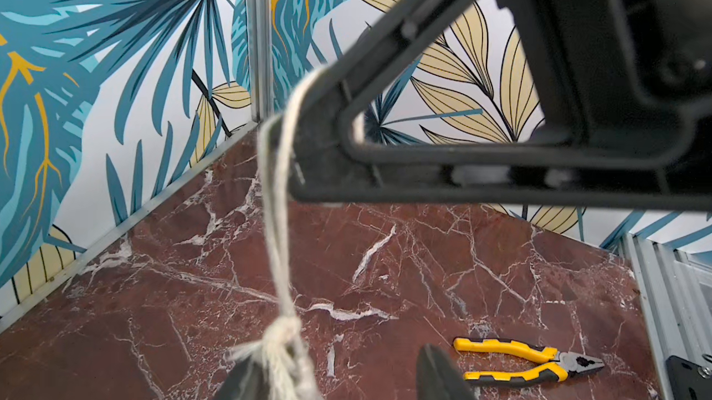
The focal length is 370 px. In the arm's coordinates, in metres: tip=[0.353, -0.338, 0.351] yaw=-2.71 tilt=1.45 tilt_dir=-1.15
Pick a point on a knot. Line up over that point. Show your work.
Knot: pixel (284, 336)
Going straight down, the gripper lands at: (341, 361)
Offset right in the image ≈ -0.015 m
Offset up in the image ≈ 0.006 m
Image right, in the arm's axes = (cos(yaw), sin(yaw)) = (cos(-2.71), sin(-2.71)) = (-0.908, -0.418)
Image up, in the arm's axes = (-sin(yaw), cos(yaw)) = (0.418, -0.908)
Move = offset right × image right + offset up × image up = -0.015 × (-0.908, -0.418) + 0.006 × (0.418, -0.908) = (0.016, 0.001) m
Target = tip + move = (0.353, -0.338) + (0.016, 0.001) = (0.369, -0.337) m
Length of the move = √(0.016² + 0.001²) = 0.016 m
Lined up to begin with (within 0.02 m)? 0.016 < 0.02, so yes
